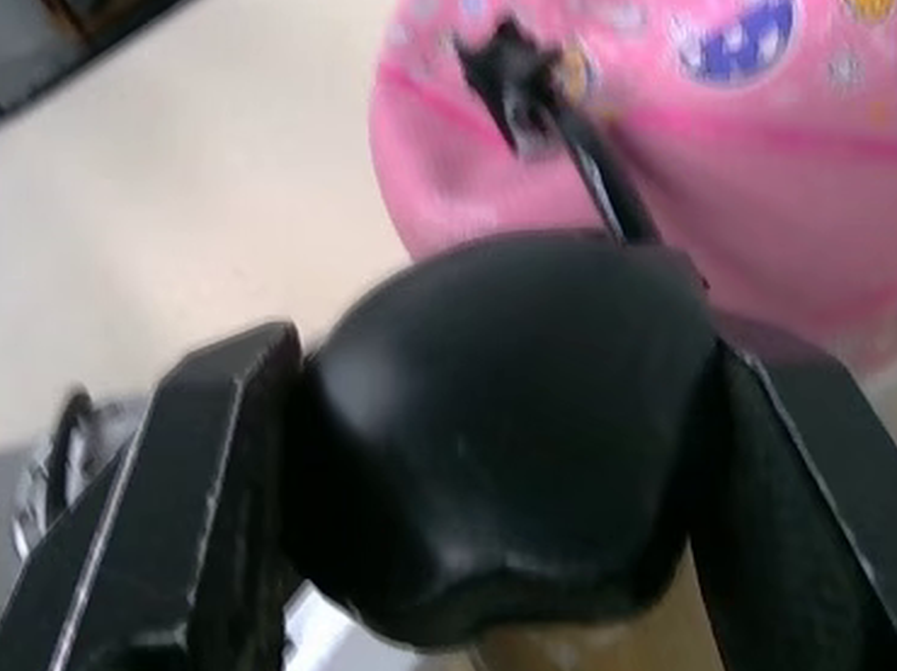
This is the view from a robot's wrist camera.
Q1. Looking at this photo, what's the depth of the black T-handle located at (505, 427)? In cm, please. Leave out the unit.
A1. 7.3

Q2. Is the width of the black T-handle located at (505, 427) above 6 cm?
A2. Nope

